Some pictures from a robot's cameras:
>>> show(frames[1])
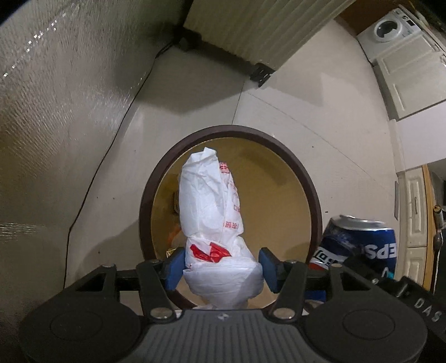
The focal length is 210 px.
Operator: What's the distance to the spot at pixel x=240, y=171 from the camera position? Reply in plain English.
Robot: Maybe 13.7 inches.
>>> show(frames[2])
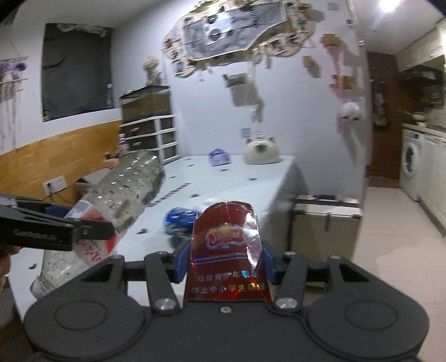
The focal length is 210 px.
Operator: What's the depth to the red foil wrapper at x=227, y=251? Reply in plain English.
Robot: Roughly 4.6 inches from the viewpoint.
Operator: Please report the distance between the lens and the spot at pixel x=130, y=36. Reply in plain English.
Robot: Approximately 45.7 inches.
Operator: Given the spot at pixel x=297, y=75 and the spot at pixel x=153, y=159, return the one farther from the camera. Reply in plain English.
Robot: The more distant is the spot at pixel x=297, y=75.
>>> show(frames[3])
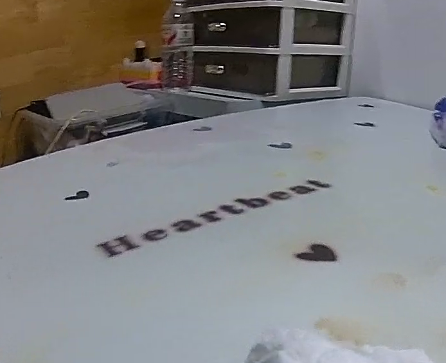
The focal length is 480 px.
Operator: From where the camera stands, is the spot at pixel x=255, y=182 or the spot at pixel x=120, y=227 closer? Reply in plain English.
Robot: Pretty sure it's the spot at pixel x=120, y=227.
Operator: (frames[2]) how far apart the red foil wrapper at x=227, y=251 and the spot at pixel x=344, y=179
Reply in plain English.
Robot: Close to 42.4 inches.
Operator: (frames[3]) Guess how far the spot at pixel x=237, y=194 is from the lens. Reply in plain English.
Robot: The camera is 17.1 inches from the spot at pixel x=237, y=194.
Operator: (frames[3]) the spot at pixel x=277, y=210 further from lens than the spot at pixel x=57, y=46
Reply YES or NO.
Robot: NO
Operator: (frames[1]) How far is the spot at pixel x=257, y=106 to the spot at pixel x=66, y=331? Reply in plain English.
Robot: ~27.3 inches
